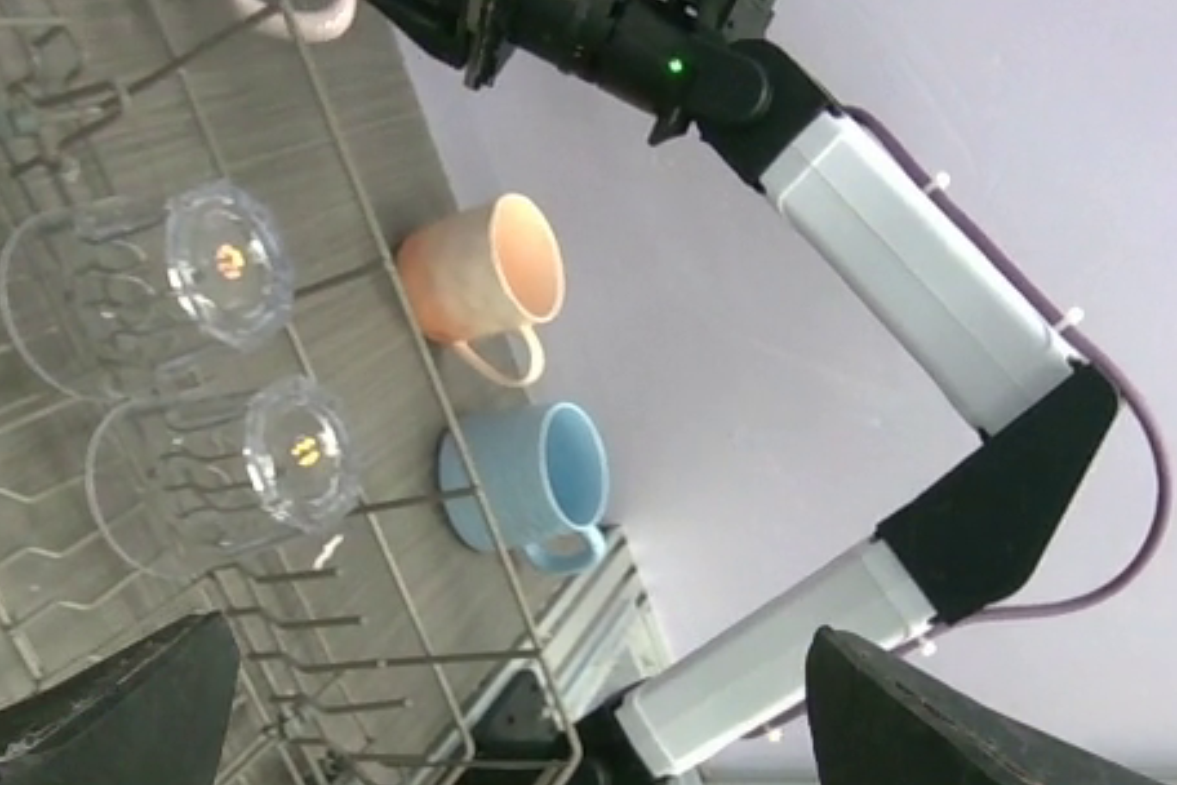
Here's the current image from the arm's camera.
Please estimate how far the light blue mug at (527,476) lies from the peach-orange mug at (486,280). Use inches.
5.2 in

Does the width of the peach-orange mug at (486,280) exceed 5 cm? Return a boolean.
True

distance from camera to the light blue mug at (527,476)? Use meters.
0.680 m

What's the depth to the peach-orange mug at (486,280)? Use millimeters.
663 mm

